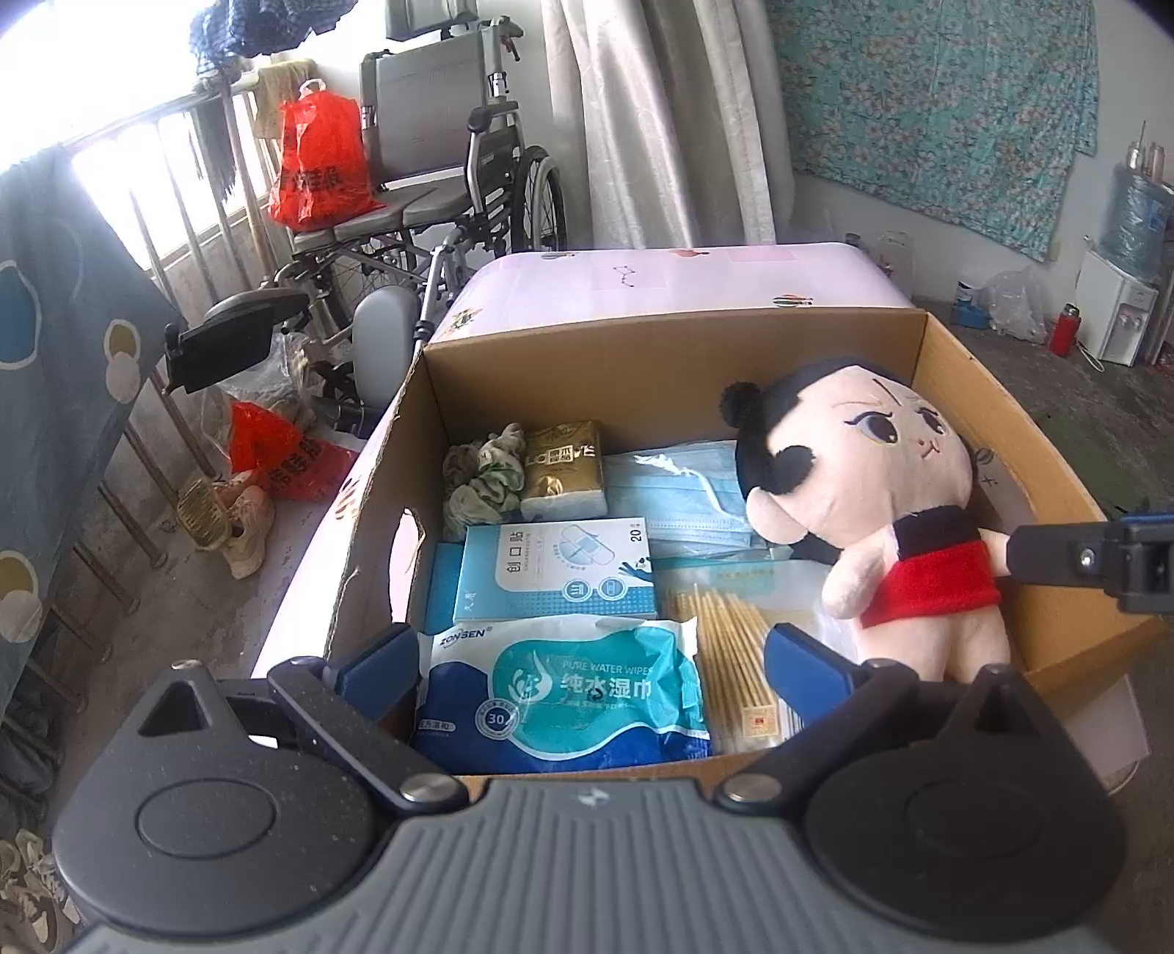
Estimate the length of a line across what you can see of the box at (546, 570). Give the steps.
True size: about 11.2 cm
Edge pixels: (460, 573), (651, 568)
Size in the image = sqrt((651 - 460)^2 + (573 - 568)^2) = 191 px
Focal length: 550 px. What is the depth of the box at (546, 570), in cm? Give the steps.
Depth = focal length * true size / size in the image = 550 * 11.2 / 191 = 32.3 cm
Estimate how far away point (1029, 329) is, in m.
1.469
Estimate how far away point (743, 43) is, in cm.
84.7
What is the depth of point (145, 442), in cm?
119.0
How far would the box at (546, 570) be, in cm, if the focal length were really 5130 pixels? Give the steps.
Depth = focal length * true size / size in the image = 5130 * 11.2 / 191 = 300.8 cm
